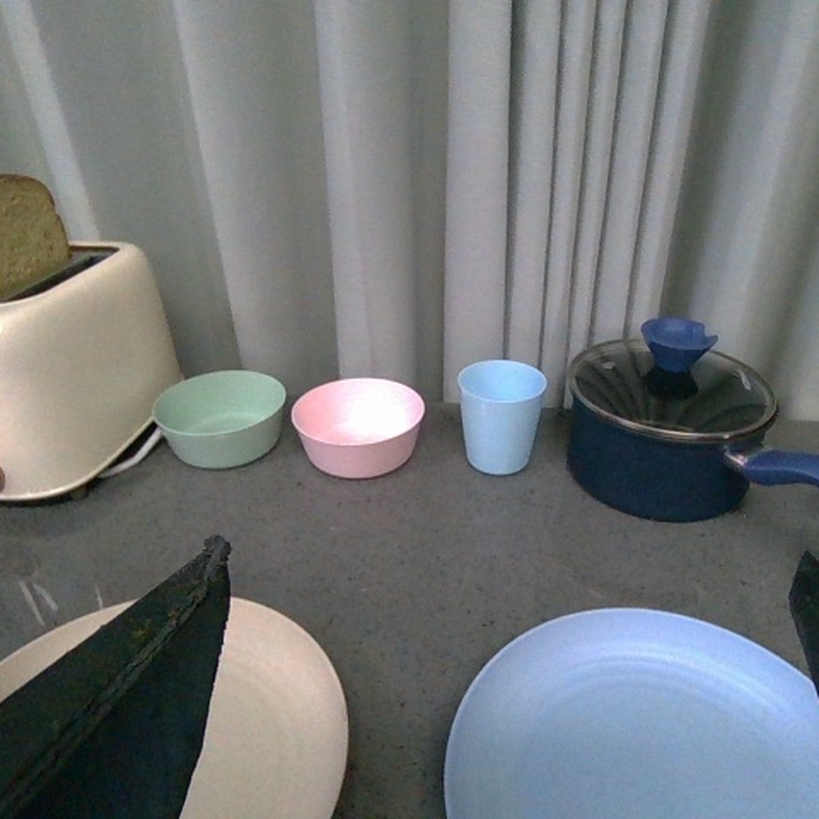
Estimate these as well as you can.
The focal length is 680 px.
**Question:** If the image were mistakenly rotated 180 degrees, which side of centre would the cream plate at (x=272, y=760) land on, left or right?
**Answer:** Right.

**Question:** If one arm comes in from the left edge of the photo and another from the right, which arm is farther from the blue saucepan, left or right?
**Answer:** Left.

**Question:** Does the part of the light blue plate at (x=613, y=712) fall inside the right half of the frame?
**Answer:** Yes.

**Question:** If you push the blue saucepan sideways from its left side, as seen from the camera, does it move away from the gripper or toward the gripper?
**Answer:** Away from the gripper.

